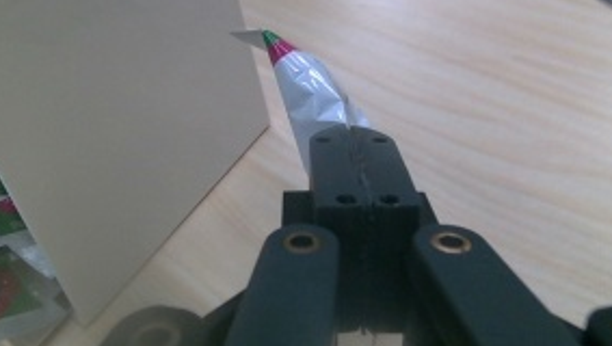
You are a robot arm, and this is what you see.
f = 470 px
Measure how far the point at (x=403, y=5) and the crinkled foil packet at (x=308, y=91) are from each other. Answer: Around 184 mm.
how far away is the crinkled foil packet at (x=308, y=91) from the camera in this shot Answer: Around 139 mm.
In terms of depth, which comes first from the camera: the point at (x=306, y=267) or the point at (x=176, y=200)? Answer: The point at (x=306, y=267).
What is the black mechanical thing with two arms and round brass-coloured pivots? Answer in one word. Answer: Gripper
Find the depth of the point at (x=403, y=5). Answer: Around 291 mm.
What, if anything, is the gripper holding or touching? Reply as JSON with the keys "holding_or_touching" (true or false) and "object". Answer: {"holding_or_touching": true, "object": "shiny silver wrapper with a red and green end"}
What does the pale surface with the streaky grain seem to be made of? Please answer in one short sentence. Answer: It seems to be made of light wood or a wood-look laminate.
